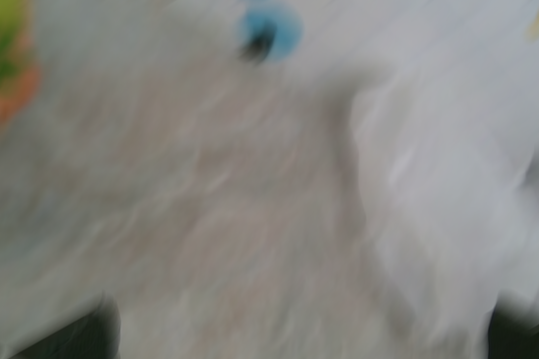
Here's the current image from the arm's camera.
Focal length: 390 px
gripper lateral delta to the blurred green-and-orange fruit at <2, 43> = Left 14.6 cm.
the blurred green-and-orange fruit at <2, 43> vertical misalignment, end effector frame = Up 5.2 cm.
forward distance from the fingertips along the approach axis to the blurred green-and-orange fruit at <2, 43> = 13.1 cm.
